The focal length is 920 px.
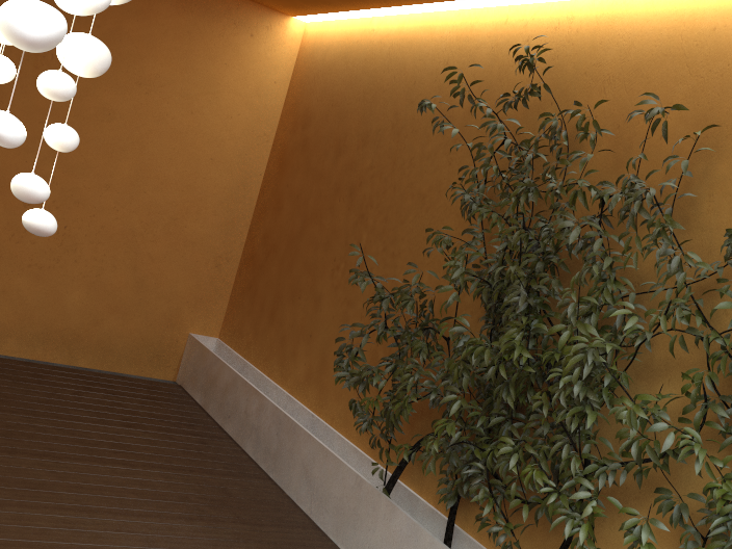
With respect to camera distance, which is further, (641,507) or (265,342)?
(265,342)

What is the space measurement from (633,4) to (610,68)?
297mm

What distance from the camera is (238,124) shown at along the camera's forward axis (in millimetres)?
7067

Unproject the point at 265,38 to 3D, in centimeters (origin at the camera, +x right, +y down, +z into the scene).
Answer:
(-77, -182, 703)

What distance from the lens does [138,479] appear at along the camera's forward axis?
494 centimetres

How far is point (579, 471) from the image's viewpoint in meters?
3.63

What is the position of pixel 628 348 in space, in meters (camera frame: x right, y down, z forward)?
(1.07, 0.30, 3.80)

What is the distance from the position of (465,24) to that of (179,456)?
3036mm

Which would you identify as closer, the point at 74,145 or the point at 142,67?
the point at 74,145

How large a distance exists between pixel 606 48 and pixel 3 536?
3406mm

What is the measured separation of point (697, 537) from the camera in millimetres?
3253

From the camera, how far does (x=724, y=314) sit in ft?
11.3

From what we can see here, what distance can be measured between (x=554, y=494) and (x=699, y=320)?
0.83 metres

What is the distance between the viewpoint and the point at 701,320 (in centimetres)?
327

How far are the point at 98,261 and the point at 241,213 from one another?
1.17 metres

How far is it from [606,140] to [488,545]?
75.0 inches

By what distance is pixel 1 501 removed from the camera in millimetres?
4178

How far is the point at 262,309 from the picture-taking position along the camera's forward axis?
6.78 metres

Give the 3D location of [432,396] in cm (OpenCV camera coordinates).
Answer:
(29, 53, 404)

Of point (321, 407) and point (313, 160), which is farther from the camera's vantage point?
point (313, 160)

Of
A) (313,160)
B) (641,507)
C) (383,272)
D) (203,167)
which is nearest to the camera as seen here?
(641,507)

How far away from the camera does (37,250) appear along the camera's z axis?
654 cm

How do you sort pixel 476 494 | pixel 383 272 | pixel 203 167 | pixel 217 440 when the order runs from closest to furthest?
pixel 476 494 → pixel 383 272 → pixel 217 440 → pixel 203 167
